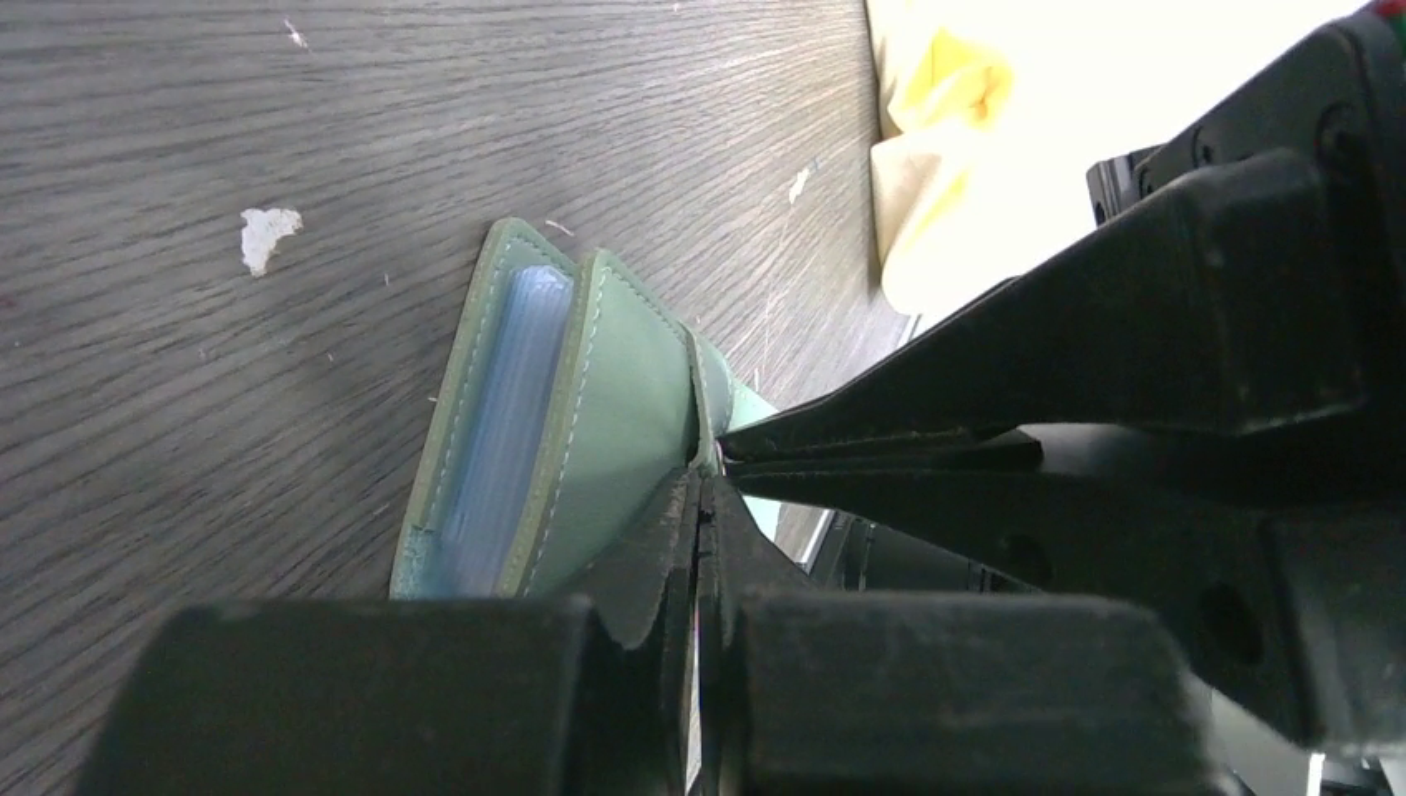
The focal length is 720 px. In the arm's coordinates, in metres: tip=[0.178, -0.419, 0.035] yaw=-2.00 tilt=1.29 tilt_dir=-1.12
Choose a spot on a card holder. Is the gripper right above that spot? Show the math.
Card holder: pixel (544, 460)
Spot straight below the gripper: (690, 488)
Gap right in the picture ≈ -0.047 m
Gap up in the picture ≈ 0.011 m
Picture right, in the arm's axes = (cos(yaw), sin(yaw)) = (cos(-2.00), sin(-2.00)) = (-0.416, -0.909)
Picture up, in the arm's axes = (-sin(yaw), cos(yaw)) = (0.909, -0.416)
Move = gap right × picture right + gap up × picture up = -0.047 × (-0.416, -0.909) + 0.011 × (0.909, -0.416) = (0.030, 0.038) m
Target = tip + move = (0.178, -0.419) + (0.030, 0.038) = (0.208, -0.381) m
Length of the move = √(0.030² + 0.038²) = 0.048 m
Lined up (within 0.02 m)? 0.048 ≥ 0.02, so no
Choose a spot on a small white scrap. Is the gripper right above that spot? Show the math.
Small white scrap: pixel (271, 224)
Spot straight below the gripper: (690, 488)
Gap right in the picture ≈ -0.073 m
Gap up in the picture ≈ 0.044 m
Picture right, in the arm's axes = (cos(yaw), sin(yaw)) = (cos(-2.00), sin(-2.00)) = (-0.416, -0.909)
Picture up, in the arm's axes = (-sin(yaw), cos(yaw)) = (0.909, -0.416)
Move = gap right × picture right + gap up × picture up = -0.073 × (-0.416, -0.909) + 0.044 × (0.909, -0.416) = (0.070, 0.048) m
Target = tip + move = (0.178, -0.419) + (0.070, 0.048) = (0.248, -0.371) m
Length of the move = √(0.070² + 0.048²) = 0.085 m
Lined up (within 0.02 m)? 0.085 ≥ 0.02, so no
